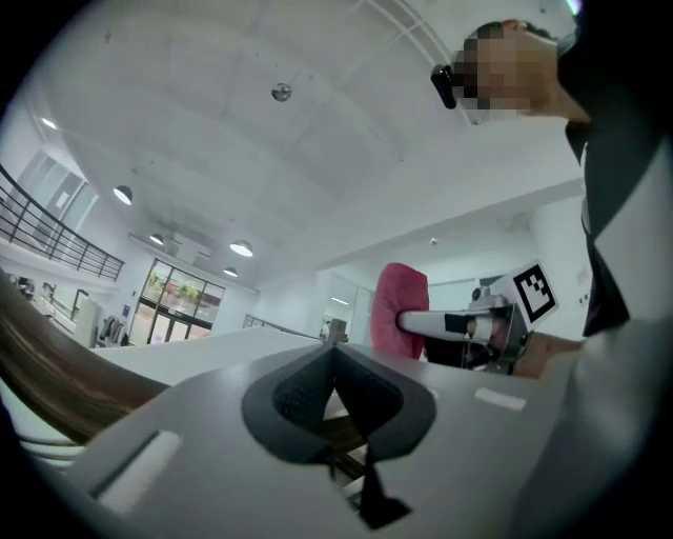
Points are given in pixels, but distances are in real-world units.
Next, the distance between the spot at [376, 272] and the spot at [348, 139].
approx. 2.81 m
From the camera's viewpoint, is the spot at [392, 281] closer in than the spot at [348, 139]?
yes
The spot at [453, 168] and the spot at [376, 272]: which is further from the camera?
the spot at [376, 272]
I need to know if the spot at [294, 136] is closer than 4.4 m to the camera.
yes
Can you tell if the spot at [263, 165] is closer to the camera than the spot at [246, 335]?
no
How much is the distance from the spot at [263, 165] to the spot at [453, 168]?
approx. 2.79 m
